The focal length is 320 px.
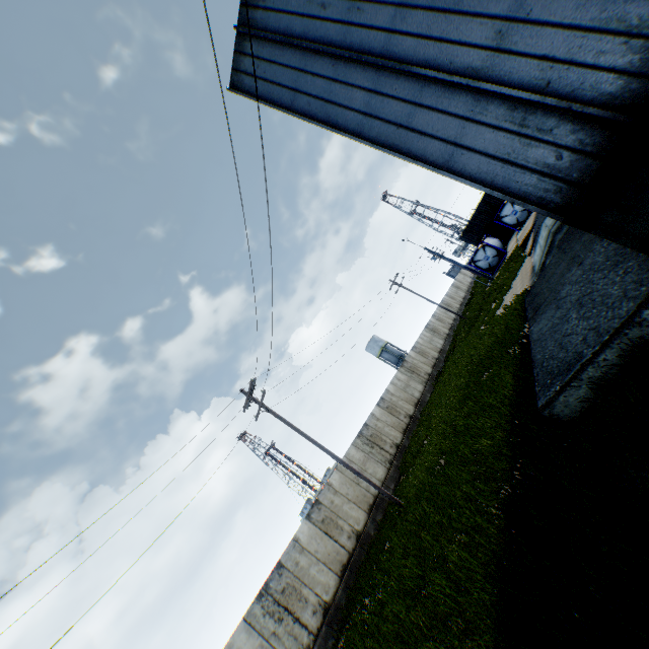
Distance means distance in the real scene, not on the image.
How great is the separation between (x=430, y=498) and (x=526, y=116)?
11.2m

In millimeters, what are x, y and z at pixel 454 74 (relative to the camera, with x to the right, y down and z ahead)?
(2358, -4523, 5871)

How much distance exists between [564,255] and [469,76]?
24.5 ft

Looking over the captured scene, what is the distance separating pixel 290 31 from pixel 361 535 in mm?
20807

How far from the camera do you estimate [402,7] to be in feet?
20.3

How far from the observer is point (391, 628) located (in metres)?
8.10

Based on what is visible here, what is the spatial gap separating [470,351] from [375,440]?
8938mm

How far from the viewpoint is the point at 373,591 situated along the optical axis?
37.6 ft

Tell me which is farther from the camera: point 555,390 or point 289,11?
point 289,11

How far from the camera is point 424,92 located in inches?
247

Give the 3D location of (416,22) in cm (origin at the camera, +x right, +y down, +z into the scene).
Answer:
(172, -566, 609)

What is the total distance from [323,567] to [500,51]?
760 inches

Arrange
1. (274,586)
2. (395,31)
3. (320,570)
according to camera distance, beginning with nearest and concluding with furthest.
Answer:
(395,31)
(274,586)
(320,570)

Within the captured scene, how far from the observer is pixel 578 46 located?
4777mm

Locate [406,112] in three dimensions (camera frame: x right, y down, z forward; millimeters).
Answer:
(1650, -4294, 6559)

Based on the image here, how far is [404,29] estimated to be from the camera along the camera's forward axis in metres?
6.25

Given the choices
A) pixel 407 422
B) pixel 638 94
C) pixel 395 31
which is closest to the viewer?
pixel 638 94

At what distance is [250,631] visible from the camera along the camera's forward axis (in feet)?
42.3

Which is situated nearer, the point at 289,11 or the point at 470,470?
the point at 289,11

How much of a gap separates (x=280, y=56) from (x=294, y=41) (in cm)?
65

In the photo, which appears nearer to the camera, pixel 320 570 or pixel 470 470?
pixel 470 470

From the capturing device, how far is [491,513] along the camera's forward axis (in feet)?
20.2

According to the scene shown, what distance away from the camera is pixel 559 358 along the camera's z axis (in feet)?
21.6
